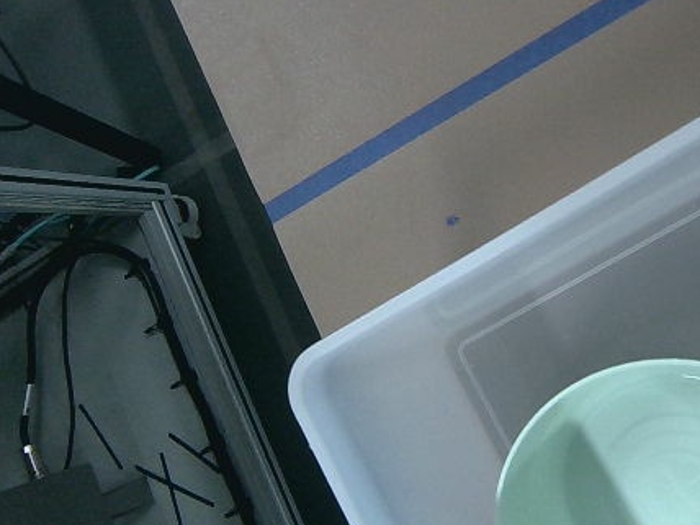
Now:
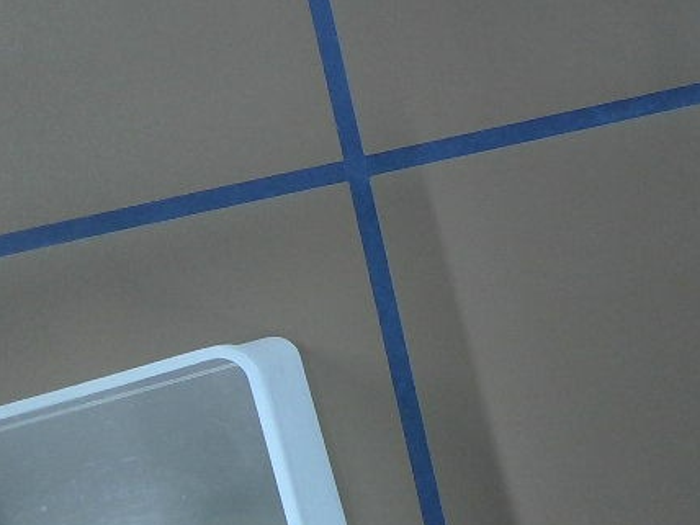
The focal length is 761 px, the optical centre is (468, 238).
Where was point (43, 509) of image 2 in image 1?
out of view
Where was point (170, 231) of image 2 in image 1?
out of view
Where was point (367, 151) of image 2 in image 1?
out of view
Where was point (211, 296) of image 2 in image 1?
out of view
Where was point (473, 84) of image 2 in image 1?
out of view
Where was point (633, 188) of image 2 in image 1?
out of view
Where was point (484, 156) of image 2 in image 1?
out of view
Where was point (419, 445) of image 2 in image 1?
out of view
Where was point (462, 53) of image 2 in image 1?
out of view
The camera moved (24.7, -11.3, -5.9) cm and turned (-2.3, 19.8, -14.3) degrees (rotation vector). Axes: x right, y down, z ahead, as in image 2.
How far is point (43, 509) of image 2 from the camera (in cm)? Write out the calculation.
Match in image 1: out of view, so can't triangulate
Depth ≈ 35.9 cm
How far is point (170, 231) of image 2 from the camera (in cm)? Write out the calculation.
Match in image 1: out of view, so can't triangulate
Depth ≈ 36.0 cm
